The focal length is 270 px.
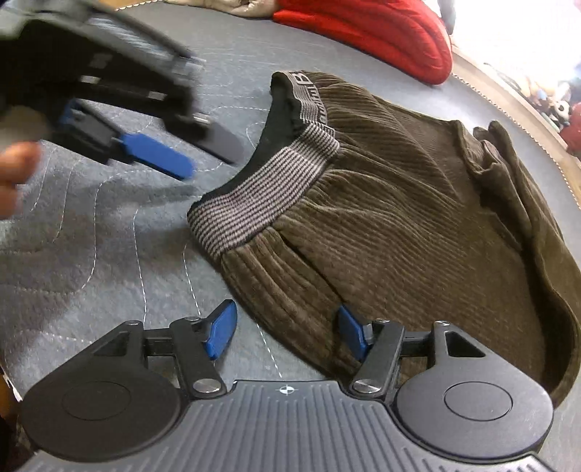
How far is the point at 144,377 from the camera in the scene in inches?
2.16

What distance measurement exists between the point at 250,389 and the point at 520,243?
1.247 feet

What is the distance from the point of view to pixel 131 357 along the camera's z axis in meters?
0.064

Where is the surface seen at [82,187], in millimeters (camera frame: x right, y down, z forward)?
(-191, -50, 189)

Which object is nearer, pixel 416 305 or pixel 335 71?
pixel 416 305

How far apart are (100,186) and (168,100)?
14.6cm

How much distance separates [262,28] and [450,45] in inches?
23.30

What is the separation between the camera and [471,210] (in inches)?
10.68

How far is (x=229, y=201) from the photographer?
7.15 inches

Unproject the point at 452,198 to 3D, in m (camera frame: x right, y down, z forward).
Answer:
(0.188, -0.051, 0.272)

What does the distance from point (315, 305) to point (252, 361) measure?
2.11 inches

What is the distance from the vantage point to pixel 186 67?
96 millimetres

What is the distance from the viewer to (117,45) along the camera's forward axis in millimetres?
76

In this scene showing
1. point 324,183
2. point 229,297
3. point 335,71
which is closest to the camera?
point 229,297

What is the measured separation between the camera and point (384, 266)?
0.196 m

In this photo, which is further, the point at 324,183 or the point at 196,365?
the point at 324,183

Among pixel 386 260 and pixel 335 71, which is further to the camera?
pixel 335 71

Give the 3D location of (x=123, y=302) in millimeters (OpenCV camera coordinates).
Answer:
(-111, 40, 152)

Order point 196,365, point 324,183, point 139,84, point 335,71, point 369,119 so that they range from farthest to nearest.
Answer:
point 335,71 > point 369,119 > point 324,183 > point 139,84 > point 196,365

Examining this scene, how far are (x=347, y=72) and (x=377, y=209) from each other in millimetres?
434

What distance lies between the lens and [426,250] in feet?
0.719

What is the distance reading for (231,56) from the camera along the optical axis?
41.8 centimetres

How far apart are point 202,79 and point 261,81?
0.308 ft
